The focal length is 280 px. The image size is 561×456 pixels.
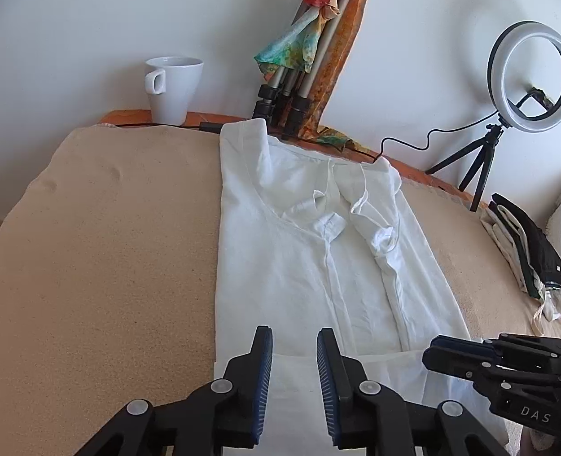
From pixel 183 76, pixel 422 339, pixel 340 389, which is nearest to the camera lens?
pixel 340 389

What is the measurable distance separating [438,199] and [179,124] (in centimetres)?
44.6

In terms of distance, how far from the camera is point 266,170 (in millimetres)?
288

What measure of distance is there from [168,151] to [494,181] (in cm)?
74.8

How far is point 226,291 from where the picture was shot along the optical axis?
179 mm

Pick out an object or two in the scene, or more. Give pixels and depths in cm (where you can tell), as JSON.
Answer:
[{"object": "white collared shirt", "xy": [313, 265], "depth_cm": 22.3}, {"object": "coloured scarf", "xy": [309, 41], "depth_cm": 30.0}, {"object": "white mug", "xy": [172, 88], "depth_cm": 31.3}, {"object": "small tripod", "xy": [529, 76]}, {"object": "beige padded table", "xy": [98, 274], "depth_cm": 16.8}]

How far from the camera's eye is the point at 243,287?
0.610ft

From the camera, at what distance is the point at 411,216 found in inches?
13.11

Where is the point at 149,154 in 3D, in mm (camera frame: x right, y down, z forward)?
(-150, -88, 286)

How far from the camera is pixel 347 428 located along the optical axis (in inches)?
2.30

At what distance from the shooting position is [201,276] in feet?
0.636

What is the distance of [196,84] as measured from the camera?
345mm

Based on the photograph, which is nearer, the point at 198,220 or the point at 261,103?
the point at 198,220

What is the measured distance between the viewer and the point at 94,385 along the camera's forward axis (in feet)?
0.376

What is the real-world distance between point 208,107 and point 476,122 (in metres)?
0.534

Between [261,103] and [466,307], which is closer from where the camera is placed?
[466,307]

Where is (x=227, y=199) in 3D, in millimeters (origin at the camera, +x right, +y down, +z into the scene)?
(-48, -27, 250)

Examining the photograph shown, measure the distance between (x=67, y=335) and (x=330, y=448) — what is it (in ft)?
0.585
